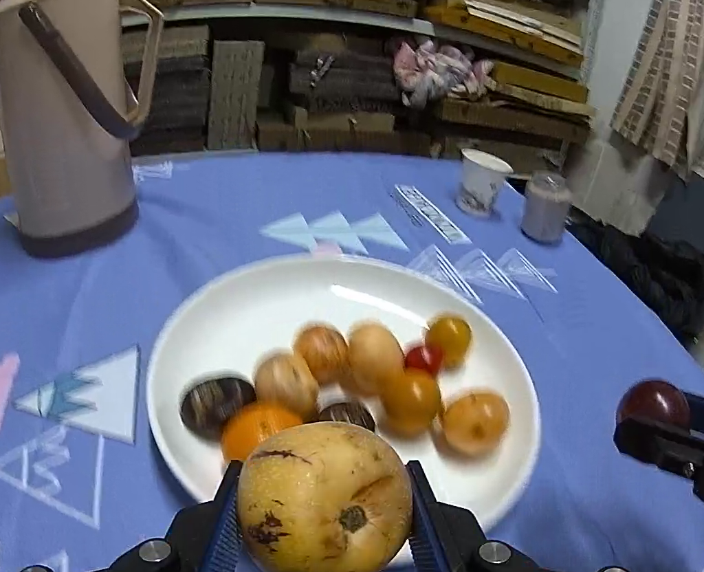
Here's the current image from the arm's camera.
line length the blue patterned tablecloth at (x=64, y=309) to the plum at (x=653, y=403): 433 mm
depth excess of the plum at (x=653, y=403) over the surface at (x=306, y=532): 68 mm
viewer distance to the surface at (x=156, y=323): 323 mm
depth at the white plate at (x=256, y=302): 328 mm
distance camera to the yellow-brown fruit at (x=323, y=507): 80 mm
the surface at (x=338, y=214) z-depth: 527 mm
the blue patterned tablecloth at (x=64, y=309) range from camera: 323 mm
